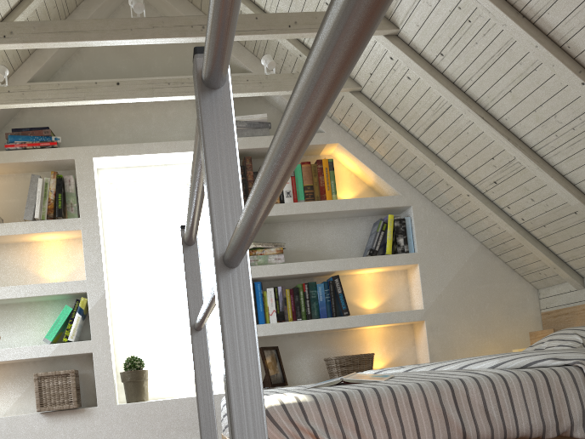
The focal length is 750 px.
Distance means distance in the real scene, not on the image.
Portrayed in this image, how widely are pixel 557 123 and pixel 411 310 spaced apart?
1650 mm

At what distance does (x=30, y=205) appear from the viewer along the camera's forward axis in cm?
397

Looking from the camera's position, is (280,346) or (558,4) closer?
(558,4)

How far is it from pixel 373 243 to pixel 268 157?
12.8ft

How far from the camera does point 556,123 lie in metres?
3.05

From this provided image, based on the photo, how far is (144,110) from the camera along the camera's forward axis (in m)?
4.38

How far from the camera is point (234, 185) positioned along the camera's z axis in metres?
0.70

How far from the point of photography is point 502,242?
13.6 feet

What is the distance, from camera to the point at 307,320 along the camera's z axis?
4067 mm

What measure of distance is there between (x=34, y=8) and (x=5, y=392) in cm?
195

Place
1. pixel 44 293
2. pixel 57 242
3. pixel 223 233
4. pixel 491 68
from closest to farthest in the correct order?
pixel 223 233 → pixel 491 68 → pixel 44 293 → pixel 57 242

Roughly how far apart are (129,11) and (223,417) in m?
2.48

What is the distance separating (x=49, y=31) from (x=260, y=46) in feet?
4.72

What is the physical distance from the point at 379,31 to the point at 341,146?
1145 millimetres

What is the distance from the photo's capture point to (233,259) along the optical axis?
64 cm

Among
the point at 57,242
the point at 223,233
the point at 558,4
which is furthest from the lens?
the point at 57,242

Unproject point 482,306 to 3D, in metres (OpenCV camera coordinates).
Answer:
(1.08, 0.49, 4.25)

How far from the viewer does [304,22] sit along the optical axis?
10.4ft

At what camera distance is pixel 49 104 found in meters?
3.57

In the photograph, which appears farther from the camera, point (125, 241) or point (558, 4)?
point (125, 241)

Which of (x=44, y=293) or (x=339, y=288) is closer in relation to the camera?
(x=44, y=293)

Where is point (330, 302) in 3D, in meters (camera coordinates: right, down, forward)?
(0.21, 0.46, 4.15)

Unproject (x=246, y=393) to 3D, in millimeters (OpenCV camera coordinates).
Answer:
(-42, 155, 657)
